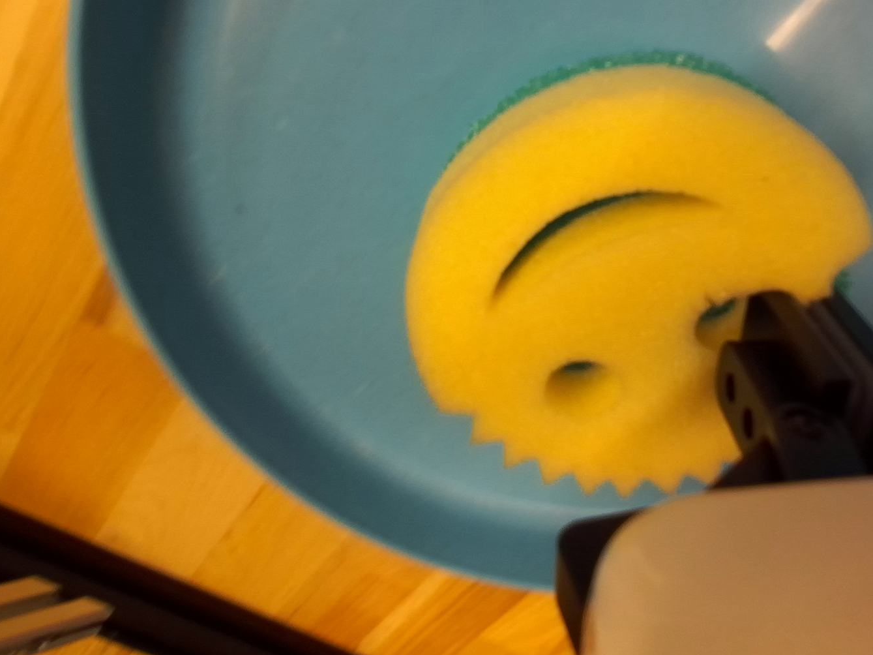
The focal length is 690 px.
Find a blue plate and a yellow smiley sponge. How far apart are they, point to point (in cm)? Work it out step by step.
Blue plate: pixel (277, 113), depth ≈ 16.4 cm
Yellow smiley sponge: pixel (642, 199), depth ≈ 14.0 cm
Offset in the image plane ≈ 8.6 cm
Depth offset = 16.4 − 14.0 = 2.4 cm
Total distance = √(offset in the image plane² + depth offset²) = √(8.6² + 2.4²) = 8.9 cm
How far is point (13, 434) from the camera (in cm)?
22.1
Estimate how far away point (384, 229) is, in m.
0.18
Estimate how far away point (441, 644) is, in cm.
28.1
